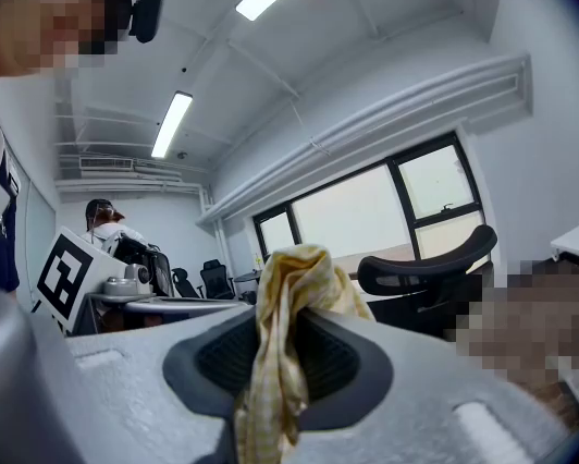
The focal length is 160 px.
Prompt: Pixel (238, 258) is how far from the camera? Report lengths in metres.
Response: 3.50 meters

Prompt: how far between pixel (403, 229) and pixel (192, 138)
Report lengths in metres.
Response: 3.84 meters

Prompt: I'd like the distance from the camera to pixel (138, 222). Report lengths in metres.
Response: 2.47 meters

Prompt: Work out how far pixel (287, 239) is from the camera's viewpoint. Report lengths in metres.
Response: 3.09 meters

